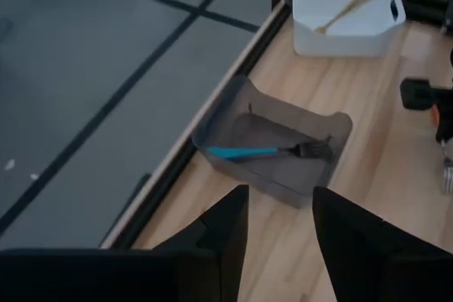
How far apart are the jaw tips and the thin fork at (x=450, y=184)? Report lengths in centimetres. 40.8
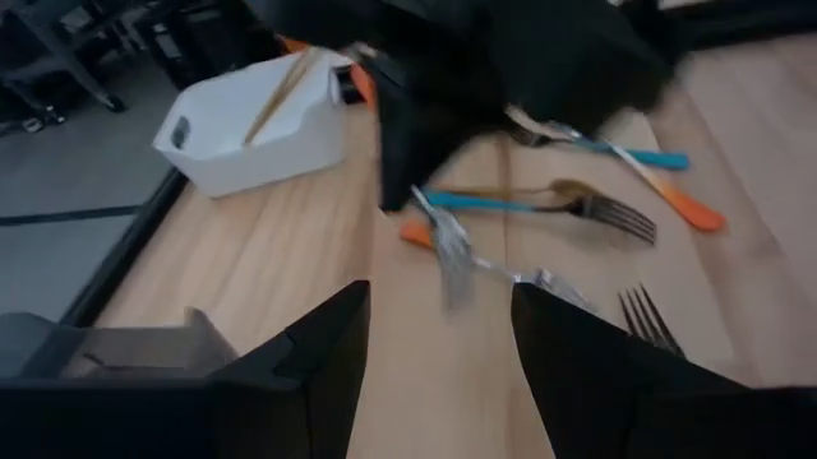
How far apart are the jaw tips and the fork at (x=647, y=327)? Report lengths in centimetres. 21.5
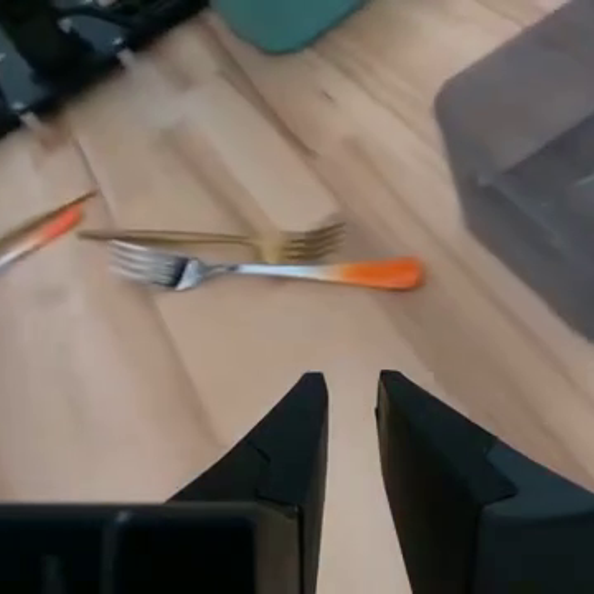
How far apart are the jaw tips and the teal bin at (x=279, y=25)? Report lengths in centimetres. 38.6
